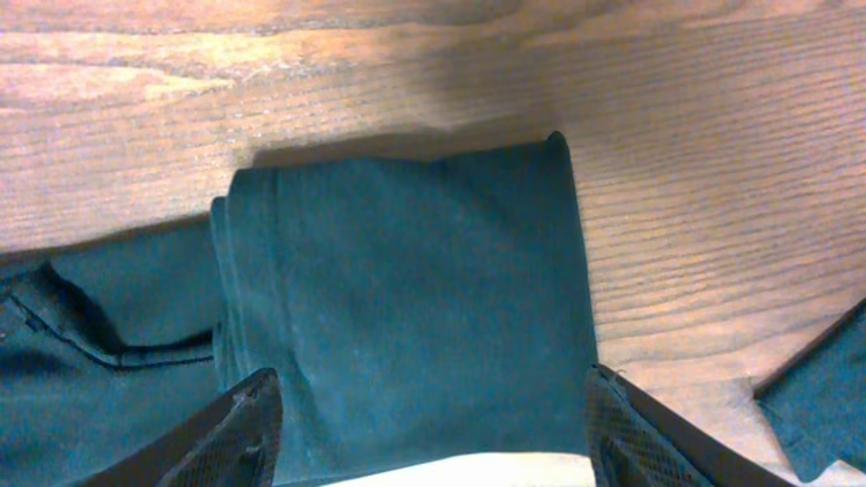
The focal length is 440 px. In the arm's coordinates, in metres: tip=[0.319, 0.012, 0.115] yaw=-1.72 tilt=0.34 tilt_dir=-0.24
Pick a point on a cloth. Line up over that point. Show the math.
Cloth: at (380, 276)
Where the gripper would land: (422, 299)
Error right in the picture ≈ -0.019 m
Error up in the picture ≈ 0.010 m
Picture right, in the arm's axes = (cos(yaw), sin(yaw)) = (cos(-1.72), sin(-1.72)) = (-0.149, -0.989)
Picture up, in the arm's axes = (-sin(yaw), cos(yaw)) = (0.989, -0.149)
Move = error right × picture right + error up × picture up = -0.019 × (-0.149, -0.989) + 0.010 × (0.989, -0.149) = (0.013, 0.017) m
Goal = tip + move = (0.319, 0.012) + (0.013, 0.017) = (0.332, 0.029) m
Distance to move = √(0.013² + 0.017²) = 0.021 m
Lined up already (within 0.02 m)? 0.021 ≥ 0.02, so no
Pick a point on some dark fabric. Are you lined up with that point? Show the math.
Dark fabric: at (813, 399)
Where the gripper would land: (422, 299)
Error right in the picture ≈ 0.205 m
Error up in the picture ≈ -0.059 m
Picture right, in the arm's axes = (cos(yaw), sin(yaw)) = (cos(-1.72), sin(-1.72)) = (-0.149, -0.989)
Picture up, in the arm's axes = (-sin(yaw), cos(yaw)) = (0.989, -0.149)
Move = error right × picture right + error up × picture up = 0.205 × (-0.149, -0.989) + (-0.059) × (0.989, -0.149) = (-0.089, -0.194) m
Goal = tip + move = (0.319, 0.012) + (-0.089, -0.194) = (0.230, -0.182) m
Distance to move = √((-0.089)² + (-0.194)²) = 0.213 m
Lined up (within 0.02 m)? 0.213 ≥ 0.02, so no
